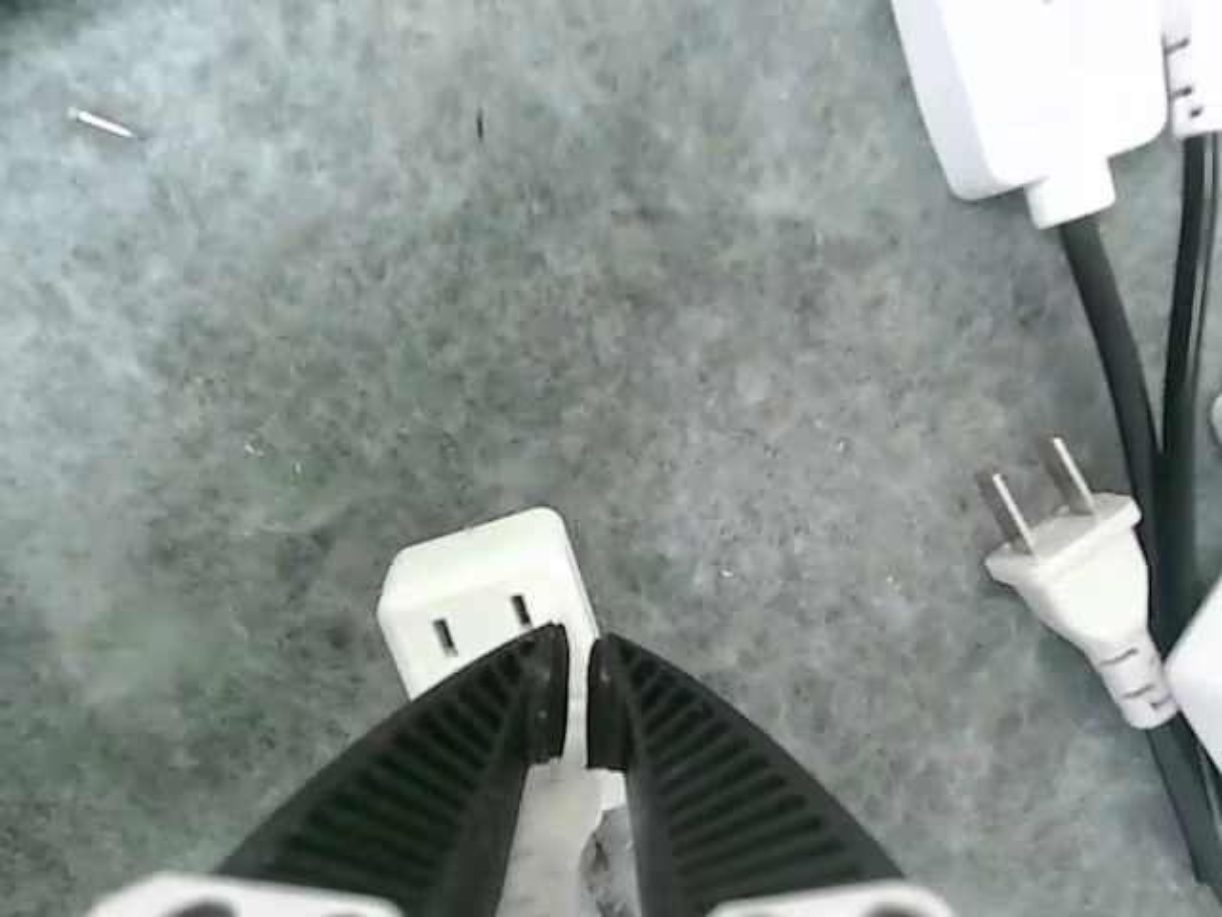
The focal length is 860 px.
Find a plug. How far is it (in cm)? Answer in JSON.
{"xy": [1075, 564], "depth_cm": 14.9}
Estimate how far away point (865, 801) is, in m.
0.168
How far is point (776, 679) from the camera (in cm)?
16.0
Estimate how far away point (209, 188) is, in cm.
13.2
